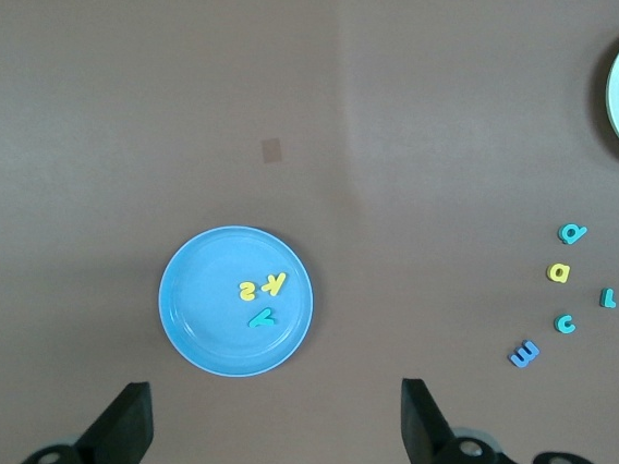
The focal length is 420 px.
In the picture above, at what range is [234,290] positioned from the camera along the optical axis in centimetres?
55.9

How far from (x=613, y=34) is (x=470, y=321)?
1.372ft

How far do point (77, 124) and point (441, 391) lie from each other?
0.604 metres

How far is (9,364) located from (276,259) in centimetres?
39.1

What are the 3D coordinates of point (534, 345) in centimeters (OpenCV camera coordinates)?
(30.9, 15.6, 58.0)

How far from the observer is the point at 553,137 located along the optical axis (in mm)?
556

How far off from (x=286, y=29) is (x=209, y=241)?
11.32 inches

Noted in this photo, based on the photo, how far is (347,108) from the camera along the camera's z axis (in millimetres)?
545

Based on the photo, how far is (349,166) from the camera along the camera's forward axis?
553 mm

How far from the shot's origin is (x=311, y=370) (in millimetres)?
577

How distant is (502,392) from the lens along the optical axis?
1.928 feet

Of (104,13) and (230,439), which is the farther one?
(230,439)

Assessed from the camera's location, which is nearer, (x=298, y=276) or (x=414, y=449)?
(x=414, y=449)

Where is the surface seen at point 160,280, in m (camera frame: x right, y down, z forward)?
(-0.198, 0.064, 0.560)

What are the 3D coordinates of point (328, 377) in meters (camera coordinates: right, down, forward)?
(0.026, 0.199, 0.579)

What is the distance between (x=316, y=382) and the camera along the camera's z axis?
1.899 ft

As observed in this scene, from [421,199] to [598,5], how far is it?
0.335m

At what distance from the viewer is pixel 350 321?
573mm

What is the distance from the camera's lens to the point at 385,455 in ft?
1.941

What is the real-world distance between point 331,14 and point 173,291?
0.410 metres

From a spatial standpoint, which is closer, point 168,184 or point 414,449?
point 414,449
